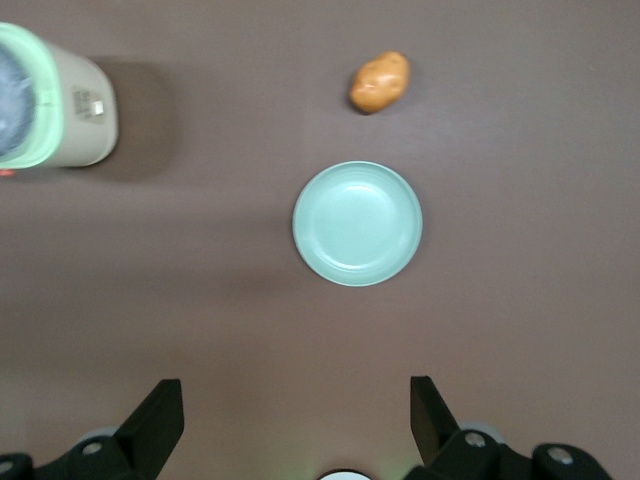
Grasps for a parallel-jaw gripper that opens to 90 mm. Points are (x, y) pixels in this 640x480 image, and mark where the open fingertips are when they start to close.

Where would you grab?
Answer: [[365, 58], [393, 111]]

